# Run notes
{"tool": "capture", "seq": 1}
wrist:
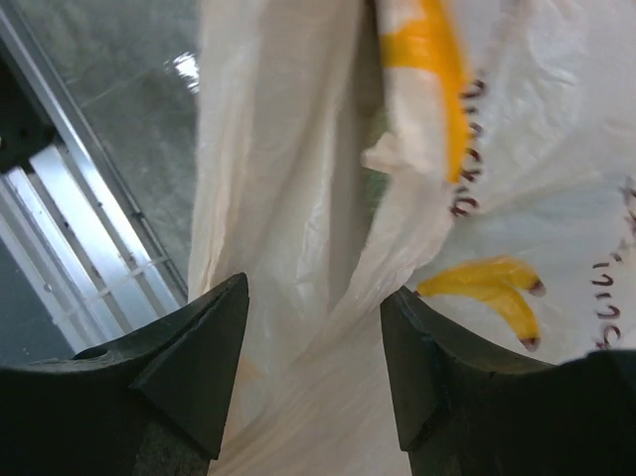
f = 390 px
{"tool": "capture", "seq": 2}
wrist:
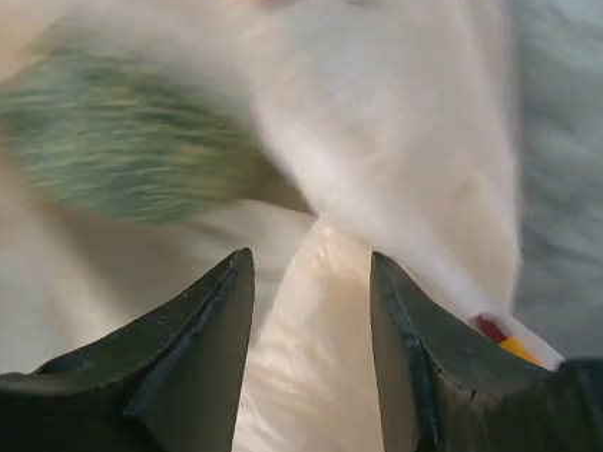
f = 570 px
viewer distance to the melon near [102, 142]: 21.9 centimeters
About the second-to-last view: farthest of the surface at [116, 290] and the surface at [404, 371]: the surface at [116, 290]
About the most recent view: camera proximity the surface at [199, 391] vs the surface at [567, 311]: the surface at [199, 391]
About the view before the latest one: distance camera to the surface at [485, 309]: 21.9 centimeters
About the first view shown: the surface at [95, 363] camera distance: 6.6 centimeters
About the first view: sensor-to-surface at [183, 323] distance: 9.5 centimeters
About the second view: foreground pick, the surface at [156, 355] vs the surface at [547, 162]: the surface at [156, 355]
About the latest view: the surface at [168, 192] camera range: 22.5 centimeters
